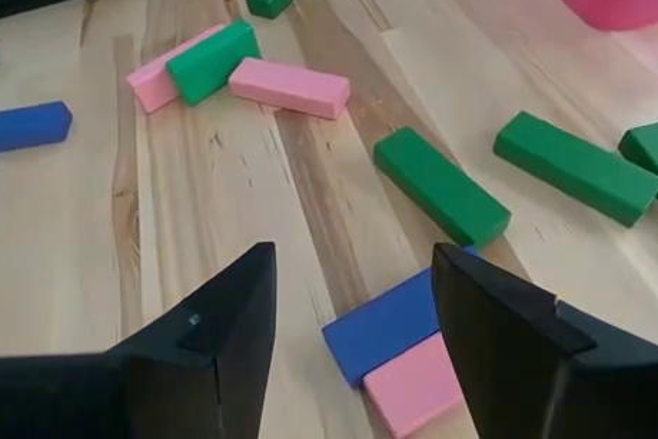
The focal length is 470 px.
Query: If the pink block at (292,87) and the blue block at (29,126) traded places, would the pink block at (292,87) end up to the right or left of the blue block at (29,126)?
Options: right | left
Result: left
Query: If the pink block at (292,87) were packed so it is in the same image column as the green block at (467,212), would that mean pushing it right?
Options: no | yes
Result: yes
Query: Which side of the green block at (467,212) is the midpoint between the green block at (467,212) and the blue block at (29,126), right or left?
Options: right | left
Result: left
